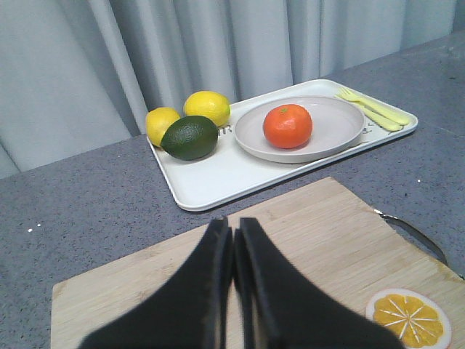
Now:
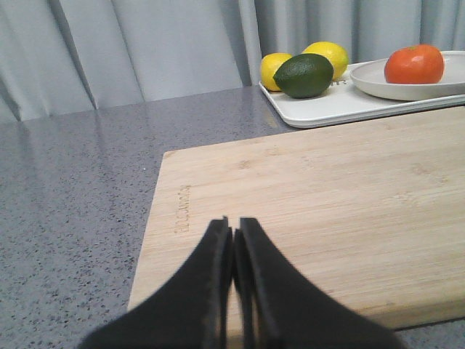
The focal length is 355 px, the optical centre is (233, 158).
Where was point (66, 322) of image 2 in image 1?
out of view
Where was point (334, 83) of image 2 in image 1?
[221, 132]
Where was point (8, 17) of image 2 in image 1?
out of view
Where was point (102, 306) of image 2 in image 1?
out of view
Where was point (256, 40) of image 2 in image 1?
[136, 89]
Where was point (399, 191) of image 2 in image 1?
hidden
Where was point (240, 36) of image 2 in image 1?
[118, 86]
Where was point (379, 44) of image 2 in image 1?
[257, 75]
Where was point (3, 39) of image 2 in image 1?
out of view
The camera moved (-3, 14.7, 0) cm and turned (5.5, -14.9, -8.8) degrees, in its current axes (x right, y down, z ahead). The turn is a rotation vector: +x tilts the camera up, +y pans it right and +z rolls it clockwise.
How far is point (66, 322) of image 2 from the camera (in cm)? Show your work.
Same point in image 1: out of view, so can't triangulate
Depth by eye ≈ 20.6 cm
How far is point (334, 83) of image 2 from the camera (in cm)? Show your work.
Same point in image 1: (221, 132)
Lens distortion: small
With the camera's turn undone = (221, 132) rotated by (-5.5, 14.9, 8.8) degrees = (316, 172)
Shift in y = 172 − 83 = 89 px
Pixels from centre = 172 − 158 = 14 px
Depth = (focal length × move down − pixels from centre × move ahead) ÷ shift = (355 × 14.7 − 14 × 0) ÷ 89 = (5218.5 − 0) ÷ 89 = 5218.5 ÷ 89 = 58.6 cm
